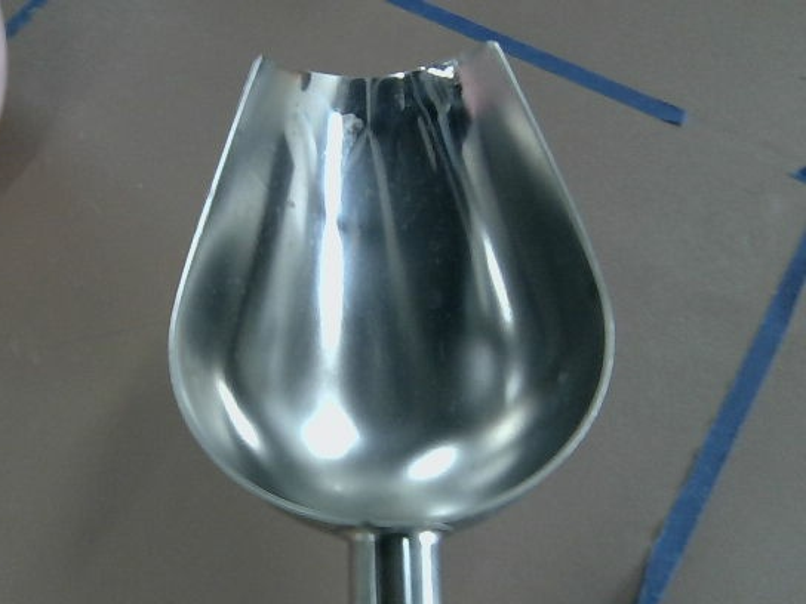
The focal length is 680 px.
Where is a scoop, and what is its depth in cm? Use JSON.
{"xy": [393, 319], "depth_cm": 16.3}
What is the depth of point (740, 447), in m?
0.27
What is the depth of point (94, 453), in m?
0.28
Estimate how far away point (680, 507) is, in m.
0.26
